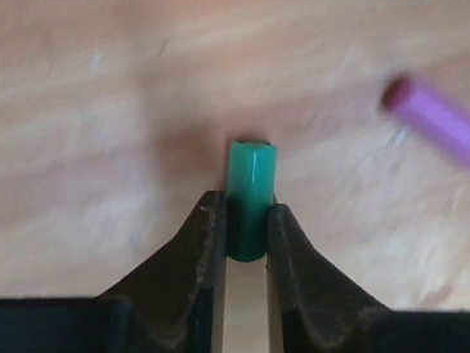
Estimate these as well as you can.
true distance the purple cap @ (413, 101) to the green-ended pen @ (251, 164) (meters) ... 0.045
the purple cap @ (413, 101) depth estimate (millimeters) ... 143
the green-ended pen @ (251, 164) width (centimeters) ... 1.1
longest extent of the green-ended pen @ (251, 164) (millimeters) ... 31
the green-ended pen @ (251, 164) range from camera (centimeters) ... 13.8
